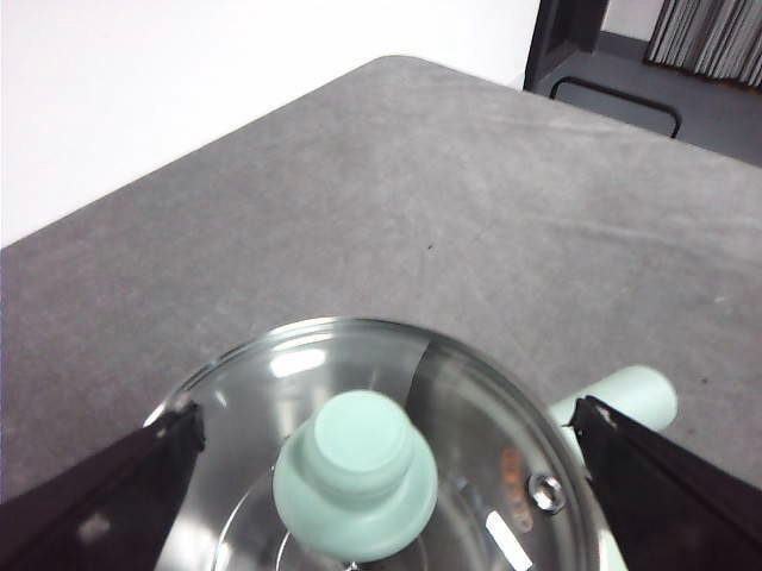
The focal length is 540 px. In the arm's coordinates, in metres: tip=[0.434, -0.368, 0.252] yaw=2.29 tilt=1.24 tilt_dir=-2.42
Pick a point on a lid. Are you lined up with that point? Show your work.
Lid: at (512, 510)
Where the gripper would land, going straight down: (394, 521)
Error right in the image ≈ 0.040 m
Error up in the image ≈ 0.018 m
Image right, in the arm's axes = (cos(yaw), sin(yaw)) = (cos(2.29), sin(2.29)) = (-0.659, 0.752)
Image up, in the arm's axes = (-sin(yaw), cos(yaw)) = (-0.752, -0.659)
Move = error right × image right + error up × image up = 0.040 × (-0.659, 0.752) + 0.018 × (-0.752, -0.659) = (-0.040, 0.018) m
New position = tip + move = (0.434, -0.368) + (-0.040, 0.018) = (0.394, -0.350) m
Distance to move = √((-0.040)² + 0.018²) = 0.044 m
Lined up (within 0.02 m)? 0.044 ≥ 0.02, so no
